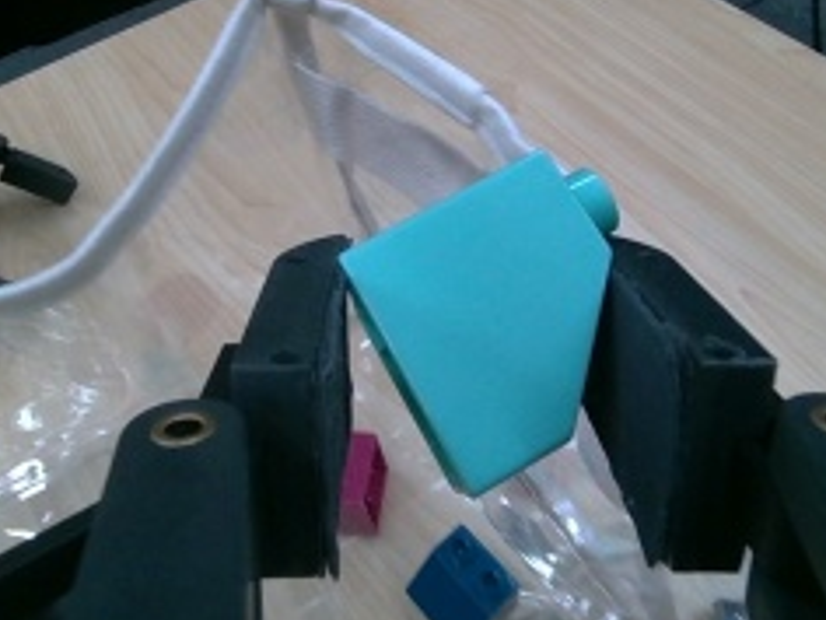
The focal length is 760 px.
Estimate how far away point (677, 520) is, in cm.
7.4
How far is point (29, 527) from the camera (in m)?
0.33
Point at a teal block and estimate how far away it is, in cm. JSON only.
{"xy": [477, 281], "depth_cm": 9.3}
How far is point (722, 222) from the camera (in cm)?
40.5
